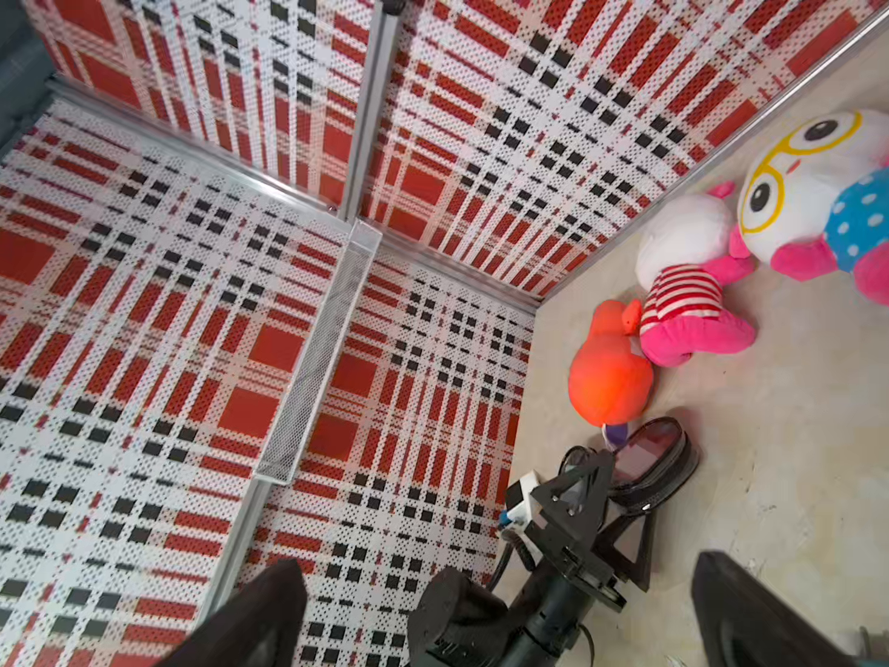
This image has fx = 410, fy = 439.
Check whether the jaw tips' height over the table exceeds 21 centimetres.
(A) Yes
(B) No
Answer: (A) Yes
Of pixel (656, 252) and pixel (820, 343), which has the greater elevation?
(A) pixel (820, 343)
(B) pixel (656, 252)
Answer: (B) pixel (656, 252)
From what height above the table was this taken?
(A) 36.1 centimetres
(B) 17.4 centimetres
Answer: (A) 36.1 centimetres
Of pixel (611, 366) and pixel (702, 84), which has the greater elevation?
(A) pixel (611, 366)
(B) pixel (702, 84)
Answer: (A) pixel (611, 366)
